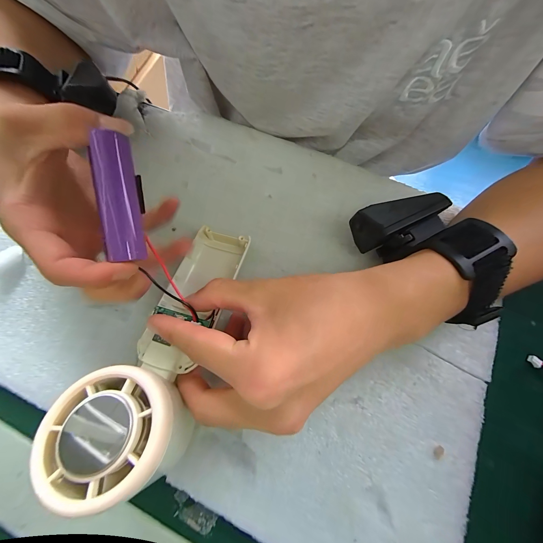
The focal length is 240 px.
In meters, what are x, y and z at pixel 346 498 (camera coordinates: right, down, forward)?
(0.044, 0.133, 0.140)

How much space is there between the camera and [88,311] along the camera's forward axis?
0.599ft

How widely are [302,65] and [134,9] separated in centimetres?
14.7

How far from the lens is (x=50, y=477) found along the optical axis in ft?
0.325

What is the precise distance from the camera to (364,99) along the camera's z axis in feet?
0.561

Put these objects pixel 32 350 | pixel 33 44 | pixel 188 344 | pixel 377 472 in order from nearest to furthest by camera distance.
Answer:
pixel 188 344 < pixel 377 472 < pixel 32 350 < pixel 33 44

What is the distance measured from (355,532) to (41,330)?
0.243 metres

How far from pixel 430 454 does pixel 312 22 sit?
0.271m

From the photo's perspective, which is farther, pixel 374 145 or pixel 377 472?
pixel 374 145

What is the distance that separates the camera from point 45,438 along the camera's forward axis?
0.105m

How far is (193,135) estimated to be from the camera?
23.6 cm

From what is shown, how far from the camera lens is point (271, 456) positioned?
0.494 feet

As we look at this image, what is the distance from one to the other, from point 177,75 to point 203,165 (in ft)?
0.528

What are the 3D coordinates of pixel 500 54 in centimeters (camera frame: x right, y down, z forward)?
(14.6, -13.7, 15.2)

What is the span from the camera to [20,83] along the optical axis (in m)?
0.179

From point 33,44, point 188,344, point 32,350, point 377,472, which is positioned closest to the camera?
point 188,344

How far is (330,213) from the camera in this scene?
0.212m

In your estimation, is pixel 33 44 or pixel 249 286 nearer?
pixel 249 286

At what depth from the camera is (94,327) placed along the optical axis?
180 millimetres

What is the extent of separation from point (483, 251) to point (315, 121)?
0.161m

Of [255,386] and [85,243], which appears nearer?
[255,386]

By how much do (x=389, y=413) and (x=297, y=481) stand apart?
0.233 feet

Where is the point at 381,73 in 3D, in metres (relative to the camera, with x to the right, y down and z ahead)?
(0.072, -0.129, 0.156)
